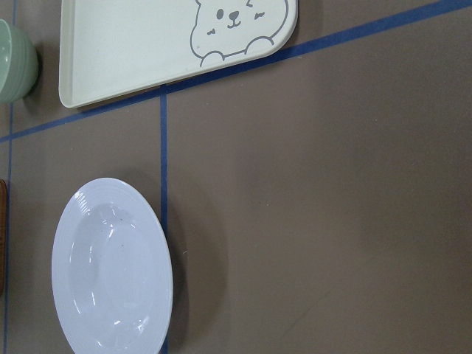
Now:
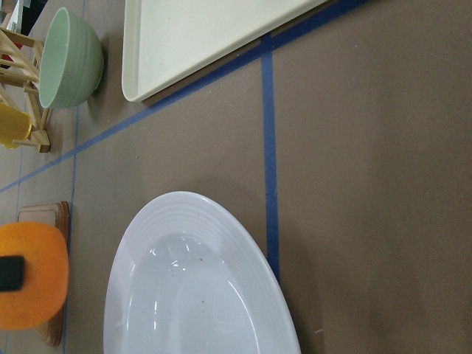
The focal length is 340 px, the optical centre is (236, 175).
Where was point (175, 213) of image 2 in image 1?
[105, 191]
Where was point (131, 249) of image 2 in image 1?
[72, 214]
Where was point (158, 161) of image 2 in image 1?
[89, 153]
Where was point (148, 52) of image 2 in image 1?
[81, 71]
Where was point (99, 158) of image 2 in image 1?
[37, 146]
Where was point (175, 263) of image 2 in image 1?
[105, 222]
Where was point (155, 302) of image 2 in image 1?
[91, 246]
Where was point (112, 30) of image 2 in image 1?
[46, 40]
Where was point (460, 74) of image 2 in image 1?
[245, 130]
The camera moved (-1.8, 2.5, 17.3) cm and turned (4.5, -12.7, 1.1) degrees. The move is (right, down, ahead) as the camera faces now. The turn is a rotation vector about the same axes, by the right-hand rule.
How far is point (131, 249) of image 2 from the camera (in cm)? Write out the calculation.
Same point in image 1: (72, 214)
Lens distortion: small
With the camera's turn undone = (72, 214) rotated by (-4.5, 12.7, -1.1) degrees = (157, 240)
Parallax in x = 157 - 131 = 26 px
Pixels from centre = 157 - 236 = -79 px
Depth = (focal length × move right - pixels from centre × move ahead) / parallax = (340 × (-1.8) - (-79) × 17.3) / 26 = (-612 - (-1366.7)) / 26 = 754.7 / 26 = 29.0 cm
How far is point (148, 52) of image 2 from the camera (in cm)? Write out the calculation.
Same point in image 1: (81, 71)
Lens distortion: small
With the camera's turn undone = (81, 71) rotated by (-4.5, 12.7, -1.1) degrees = (165, 108)
Parallax in y = 108 - 52 = 56 px
Pixels from centre = 108 - 175 = -67 px
Depth = (focal length × move down - pixels from centre × move ahead) / parallax = (340 × 2.5 - (-67) × 17.3) / 56 = (850 - (-1159.1)) / 56 = 2009.1 / 56 = 35.9 cm
